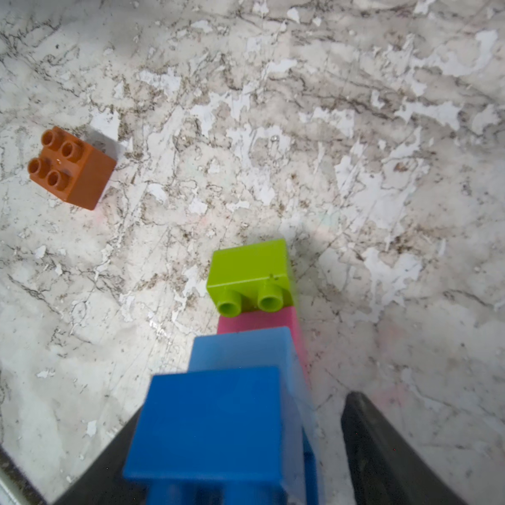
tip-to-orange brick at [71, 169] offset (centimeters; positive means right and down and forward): -10, -6, 9
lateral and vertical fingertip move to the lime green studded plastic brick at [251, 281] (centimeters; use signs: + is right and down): 0, -3
